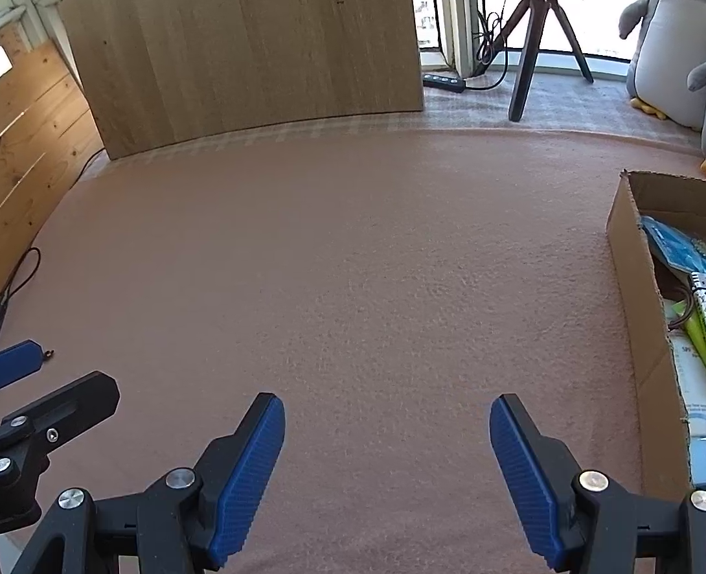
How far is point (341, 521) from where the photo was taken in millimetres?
209

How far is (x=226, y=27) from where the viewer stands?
425mm

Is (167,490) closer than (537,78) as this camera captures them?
Yes

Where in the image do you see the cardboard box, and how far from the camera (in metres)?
[630, 260], 0.231 metres

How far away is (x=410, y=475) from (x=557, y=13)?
52.2cm

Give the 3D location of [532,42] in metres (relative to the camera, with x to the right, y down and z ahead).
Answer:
(0.200, -0.286, 0.365)

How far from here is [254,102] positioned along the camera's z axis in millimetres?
497

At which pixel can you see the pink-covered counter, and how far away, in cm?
(385, 268), 31.8 cm

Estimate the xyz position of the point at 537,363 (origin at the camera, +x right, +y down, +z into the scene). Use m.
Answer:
(0.122, 0.051, 0.242)

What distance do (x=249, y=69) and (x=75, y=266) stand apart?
13.59 inches

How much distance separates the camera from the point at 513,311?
0.270 m

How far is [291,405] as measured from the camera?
264 millimetres

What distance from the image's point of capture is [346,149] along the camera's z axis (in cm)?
43.8

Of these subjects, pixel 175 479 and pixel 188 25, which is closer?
pixel 175 479

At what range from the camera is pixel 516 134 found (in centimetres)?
39.6

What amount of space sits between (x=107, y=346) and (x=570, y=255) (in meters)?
0.428

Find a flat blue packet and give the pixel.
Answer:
(681, 250)

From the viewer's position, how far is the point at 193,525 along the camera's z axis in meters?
0.063

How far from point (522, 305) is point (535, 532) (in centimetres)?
22.6

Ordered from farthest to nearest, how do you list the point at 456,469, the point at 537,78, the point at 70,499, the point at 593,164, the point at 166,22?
the point at 537,78
the point at 166,22
the point at 593,164
the point at 456,469
the point at 70,499
